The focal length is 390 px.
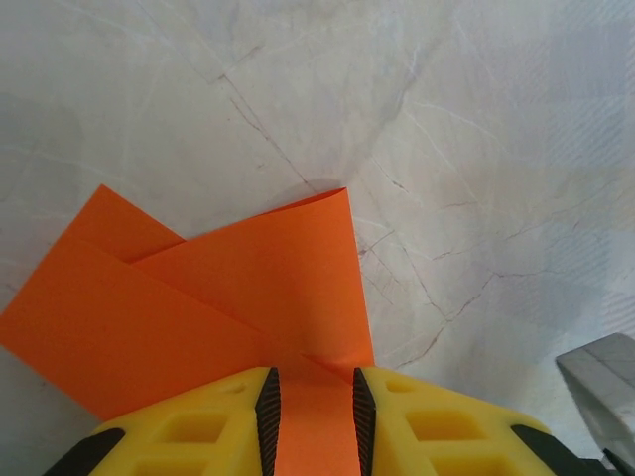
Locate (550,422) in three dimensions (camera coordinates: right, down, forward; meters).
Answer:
(0.149, 0.115, 0.241)

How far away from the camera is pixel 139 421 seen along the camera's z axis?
64 millimetres

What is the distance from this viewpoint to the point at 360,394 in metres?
0.083

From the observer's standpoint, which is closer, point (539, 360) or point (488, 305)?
point (488, 305)

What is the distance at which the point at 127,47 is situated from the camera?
66 millimetres

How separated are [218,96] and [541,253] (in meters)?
0.181

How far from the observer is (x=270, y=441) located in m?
0.085

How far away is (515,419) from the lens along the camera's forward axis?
0.208 ft

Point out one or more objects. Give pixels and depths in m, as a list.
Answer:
- paper [228, 288]: 0.082 m

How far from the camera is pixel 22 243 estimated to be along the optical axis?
0.060 metres

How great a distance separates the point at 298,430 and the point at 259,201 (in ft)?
0.199

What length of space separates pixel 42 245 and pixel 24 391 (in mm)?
24

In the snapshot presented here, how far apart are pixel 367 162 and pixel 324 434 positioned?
75mm

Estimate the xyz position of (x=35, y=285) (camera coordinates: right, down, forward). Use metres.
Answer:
(-0.044, 0.007, 0.062)

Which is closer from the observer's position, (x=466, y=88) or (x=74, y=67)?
(x=74, y=67)

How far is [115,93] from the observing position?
6.6 centimetres

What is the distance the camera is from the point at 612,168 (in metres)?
0.251

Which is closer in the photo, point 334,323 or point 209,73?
point 209,73
